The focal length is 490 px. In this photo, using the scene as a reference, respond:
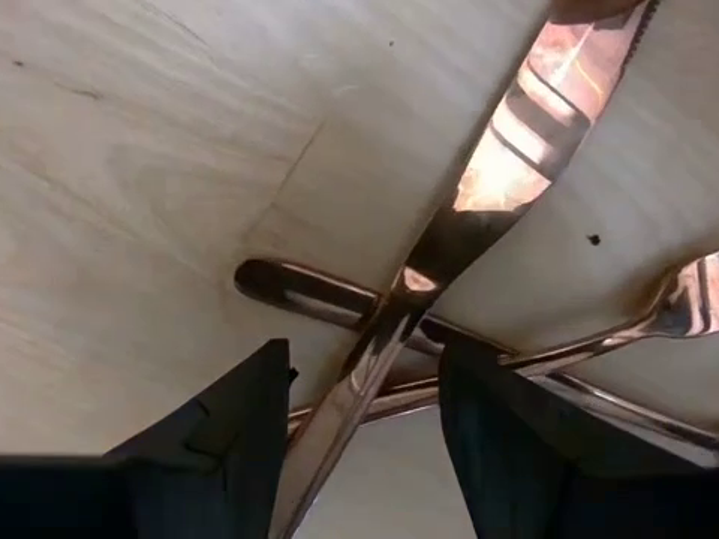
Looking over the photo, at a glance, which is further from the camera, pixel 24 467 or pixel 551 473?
pixel 551 473

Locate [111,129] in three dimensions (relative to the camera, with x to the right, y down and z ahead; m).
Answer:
(-0.057, -0.032, 0.106)

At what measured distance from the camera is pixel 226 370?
0.410ft

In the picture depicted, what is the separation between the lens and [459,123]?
109 millimetres

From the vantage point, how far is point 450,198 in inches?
4.44

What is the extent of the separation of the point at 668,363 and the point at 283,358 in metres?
0.098

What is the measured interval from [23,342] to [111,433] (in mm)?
34

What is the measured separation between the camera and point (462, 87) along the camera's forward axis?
4.22 inches

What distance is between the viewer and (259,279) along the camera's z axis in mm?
117

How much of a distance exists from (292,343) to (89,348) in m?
0.054

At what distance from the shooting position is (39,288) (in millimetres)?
116

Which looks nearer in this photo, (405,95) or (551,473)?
(551,473)

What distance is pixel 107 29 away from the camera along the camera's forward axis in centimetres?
10.0

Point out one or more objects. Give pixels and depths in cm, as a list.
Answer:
- knife [513, 135]: 11.0 cm

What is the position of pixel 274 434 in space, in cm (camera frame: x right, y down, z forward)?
(-1.5, 2.9, 8.4)

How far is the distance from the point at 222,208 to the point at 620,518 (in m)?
0.094

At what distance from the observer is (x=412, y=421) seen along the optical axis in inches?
5.13

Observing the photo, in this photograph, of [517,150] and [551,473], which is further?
[517,150]
